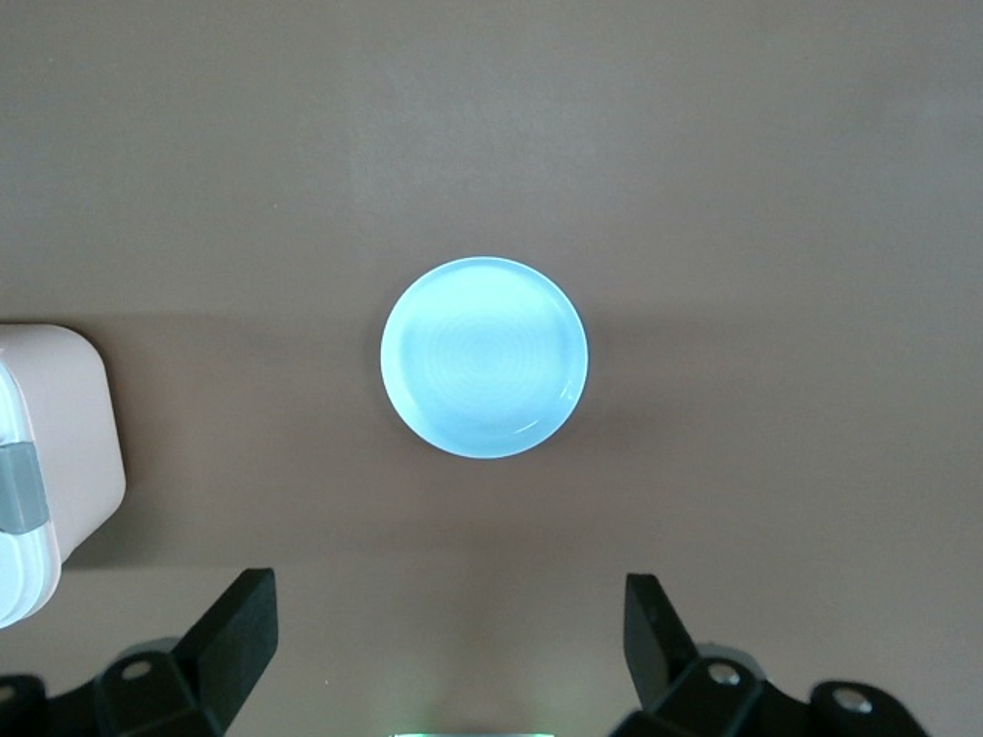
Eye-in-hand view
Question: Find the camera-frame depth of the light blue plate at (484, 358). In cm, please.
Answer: 54.5

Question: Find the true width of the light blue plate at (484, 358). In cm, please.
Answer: 18.6

